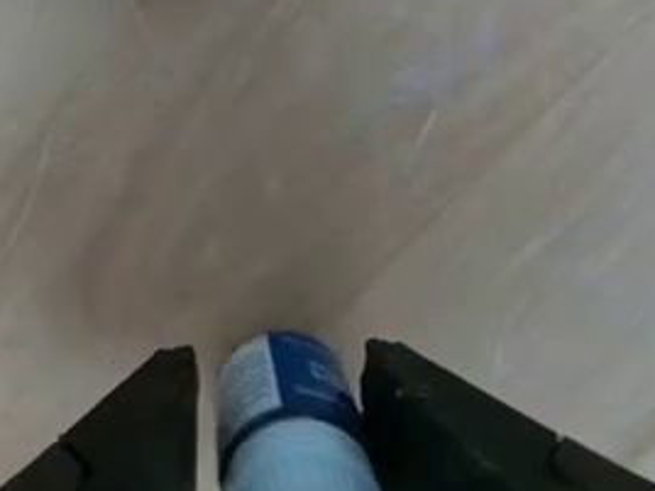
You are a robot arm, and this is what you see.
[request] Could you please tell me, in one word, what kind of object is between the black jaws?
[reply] Bottle
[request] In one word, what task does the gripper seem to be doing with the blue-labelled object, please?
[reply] Grasping
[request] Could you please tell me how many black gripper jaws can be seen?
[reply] There are two black gripper jaws.
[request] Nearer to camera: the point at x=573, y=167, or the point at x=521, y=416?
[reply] the point at x=521, y=416
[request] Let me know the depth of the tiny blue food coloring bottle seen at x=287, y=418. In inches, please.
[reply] 3.5 inches
